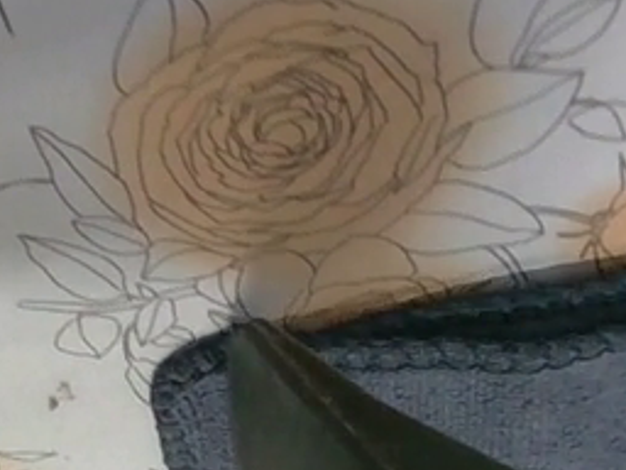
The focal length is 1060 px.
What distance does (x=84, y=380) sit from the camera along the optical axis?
155mm

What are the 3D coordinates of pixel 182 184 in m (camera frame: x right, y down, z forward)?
(-0.017, -0.006, 0.134)

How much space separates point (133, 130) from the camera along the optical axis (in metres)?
0.126

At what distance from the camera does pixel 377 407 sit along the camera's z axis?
0.113 m

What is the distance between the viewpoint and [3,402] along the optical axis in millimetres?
155

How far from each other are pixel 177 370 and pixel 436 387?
3.9cm

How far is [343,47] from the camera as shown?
0.126 m

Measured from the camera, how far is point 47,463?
0.546ft

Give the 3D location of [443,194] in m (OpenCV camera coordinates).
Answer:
(0.016, -0.005, 0.144)

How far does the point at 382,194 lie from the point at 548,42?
0.027m

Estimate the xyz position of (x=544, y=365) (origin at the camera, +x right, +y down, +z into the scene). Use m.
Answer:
(0.032, 0.019, 0.168)

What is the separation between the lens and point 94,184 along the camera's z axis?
0.429 ft

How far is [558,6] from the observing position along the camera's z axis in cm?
12.9

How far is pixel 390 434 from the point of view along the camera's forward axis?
105mm
